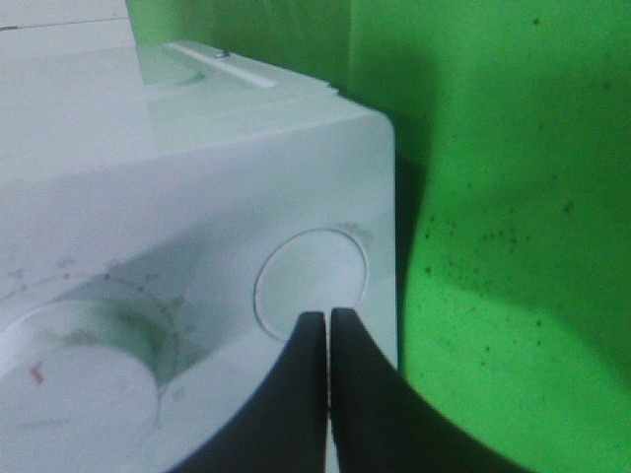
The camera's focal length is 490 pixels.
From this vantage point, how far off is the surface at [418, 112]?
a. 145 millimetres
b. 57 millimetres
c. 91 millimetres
a

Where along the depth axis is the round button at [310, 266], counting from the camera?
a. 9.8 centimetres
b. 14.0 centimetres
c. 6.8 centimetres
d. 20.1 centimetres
b

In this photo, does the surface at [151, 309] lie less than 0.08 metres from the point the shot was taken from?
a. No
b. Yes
a

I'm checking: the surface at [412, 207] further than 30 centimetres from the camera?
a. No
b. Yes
a

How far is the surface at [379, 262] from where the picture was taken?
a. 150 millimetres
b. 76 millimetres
a

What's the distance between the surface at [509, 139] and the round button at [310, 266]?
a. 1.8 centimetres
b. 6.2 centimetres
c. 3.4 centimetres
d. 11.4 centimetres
b

